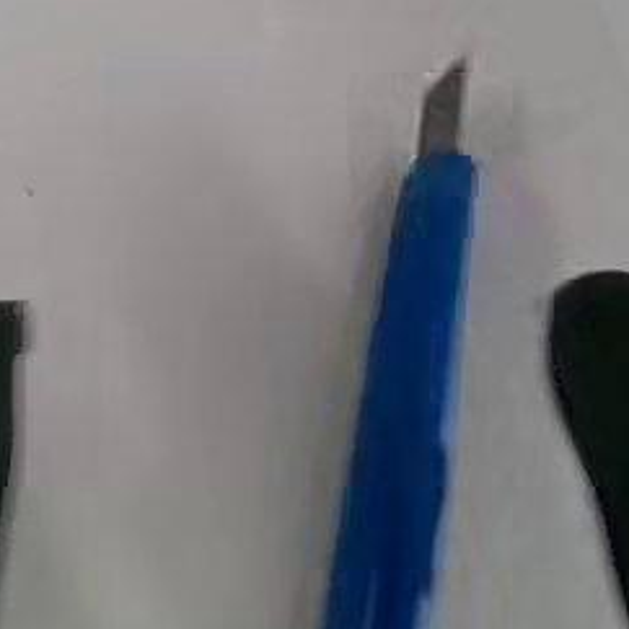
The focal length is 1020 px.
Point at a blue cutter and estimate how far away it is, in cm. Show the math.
Location: (402, 438)
Opposite edges: (349, 478), (446, 491)
Size in the image = sqrt((446 - 349)^2 + (491 - 478)^2) = 98 px
Real size: about 1.2 cm
Depth = focal length * real size / size in the image = 1020 * 1.2 / 98 = 12.5 cm
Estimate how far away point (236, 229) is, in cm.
15.0
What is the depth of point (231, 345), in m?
0.142
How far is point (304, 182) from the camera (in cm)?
15.4
